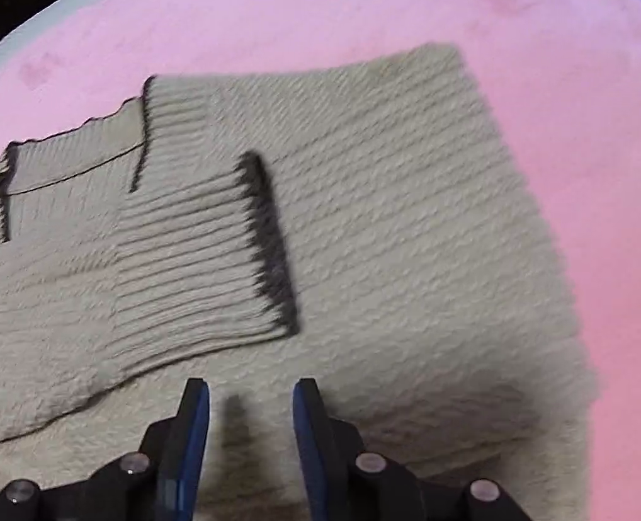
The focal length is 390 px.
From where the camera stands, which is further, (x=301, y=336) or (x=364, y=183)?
(x=364, y=183)

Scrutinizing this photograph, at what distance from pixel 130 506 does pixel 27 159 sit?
0.319 meters

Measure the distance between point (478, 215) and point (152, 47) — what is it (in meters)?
0.304

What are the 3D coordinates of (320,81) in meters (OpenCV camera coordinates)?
(0.004, -0.113, 0.226)

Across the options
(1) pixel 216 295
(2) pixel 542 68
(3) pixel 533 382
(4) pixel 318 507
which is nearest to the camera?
(4) pixel 318 507

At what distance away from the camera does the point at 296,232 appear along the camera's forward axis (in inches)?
7.24

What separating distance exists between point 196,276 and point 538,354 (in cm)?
16.2

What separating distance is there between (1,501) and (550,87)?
33.2 centimetres

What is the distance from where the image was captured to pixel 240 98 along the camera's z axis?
23.0 centimetres

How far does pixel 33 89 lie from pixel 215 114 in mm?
279

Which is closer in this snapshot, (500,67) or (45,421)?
(45,421)

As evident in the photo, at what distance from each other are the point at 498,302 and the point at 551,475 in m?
0.079

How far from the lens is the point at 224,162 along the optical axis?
0.687ft

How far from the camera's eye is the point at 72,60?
0.314 m

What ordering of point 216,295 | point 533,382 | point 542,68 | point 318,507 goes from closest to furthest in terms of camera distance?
point 318,507, point 533,382, point 216,295, point 542,68

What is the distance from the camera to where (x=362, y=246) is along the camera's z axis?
0.577 ft

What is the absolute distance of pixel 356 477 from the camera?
0.250ft

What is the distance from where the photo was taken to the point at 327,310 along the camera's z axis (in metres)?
0.165

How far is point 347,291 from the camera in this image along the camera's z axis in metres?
0.167

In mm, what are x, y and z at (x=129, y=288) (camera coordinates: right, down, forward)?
(-100, 14, 185)

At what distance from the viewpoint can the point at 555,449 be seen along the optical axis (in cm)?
12.4

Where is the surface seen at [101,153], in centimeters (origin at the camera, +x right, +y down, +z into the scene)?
(-15.2, -8.0, 23.7)

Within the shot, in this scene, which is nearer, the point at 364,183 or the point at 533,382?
the point at 533,382
